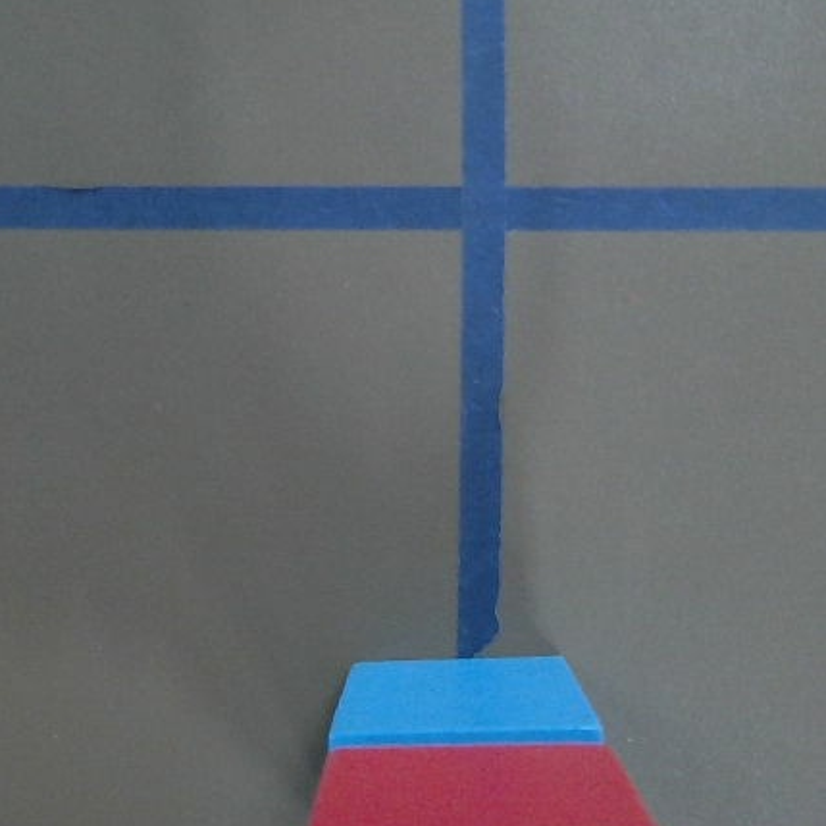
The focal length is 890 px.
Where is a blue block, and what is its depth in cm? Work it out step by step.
Pixel: (516, 699)
Opposite edges: (338, 704), (587, 699)
Apparent span = √((587 - 338)² + (704 - 699)²) = 249 px
Real span ≈ 5.0 cm
Distance = focal length · real span / apparent span = 890 · 5.0 / 249 = 17.9 cm
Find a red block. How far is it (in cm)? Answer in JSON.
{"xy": [414, 825], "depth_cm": 13.4}
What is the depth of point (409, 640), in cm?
21.1
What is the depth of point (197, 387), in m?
0.21
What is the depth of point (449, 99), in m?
0.21
